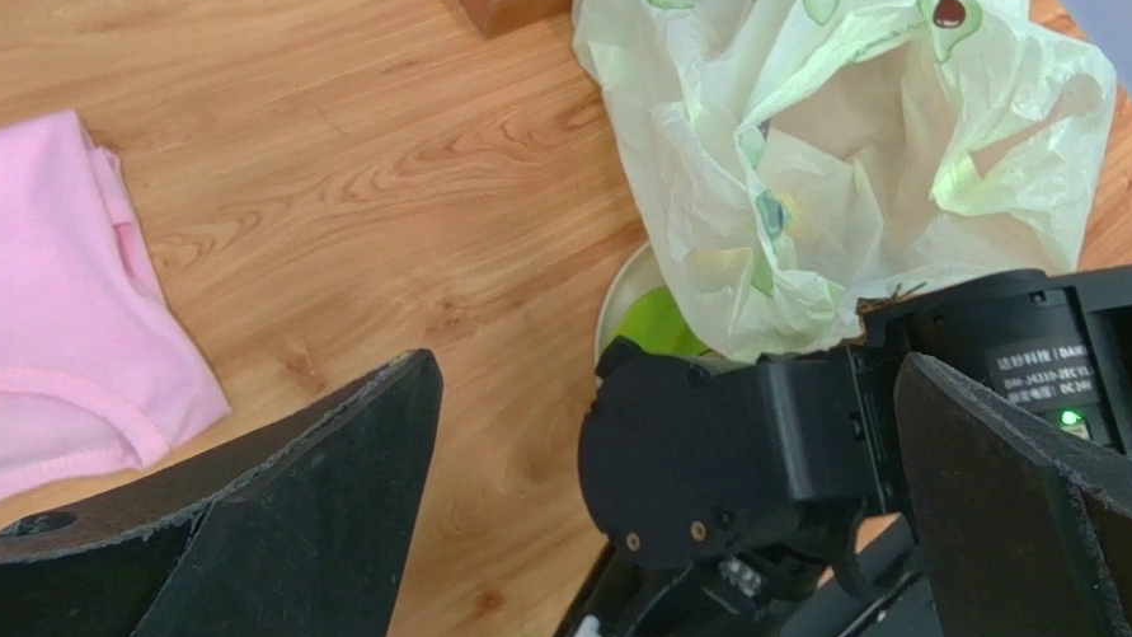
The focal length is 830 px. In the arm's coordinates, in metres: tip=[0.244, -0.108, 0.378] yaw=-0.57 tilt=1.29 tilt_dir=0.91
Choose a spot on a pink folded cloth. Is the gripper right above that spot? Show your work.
Pink folded cloth: pixel (0, 303)
Going straight down, the gripper lands at: (469, 543)
Gap right in the image ≈ -0.256 m
Gap up in the image ≈ 0.107 m
Image right, in the arm's axes = (cos(yaw), sin(yaw)) = (cos(-0.57), sin(-0.57)) = (0.842, -0.540)
Image up, in the arm's axes = (-sin(yaw), cos(yaw)) = (0.540, 0.842)
Move = gap right · image right + gap up · image up = -0.256 · (0.842, -0.540) + 0.107 · (0.540, 0.842) = (-0.158, 0.228) m
Target = tip + move = (0.244, -0.108) + (-0.158, 0.228) = (0.086, 0.120) m
Distance to move = √((-0.158)² + 0.228²) = 0.277 m
Lined up (within 0.02 m)? 0.277 ≥ 0.02, so no
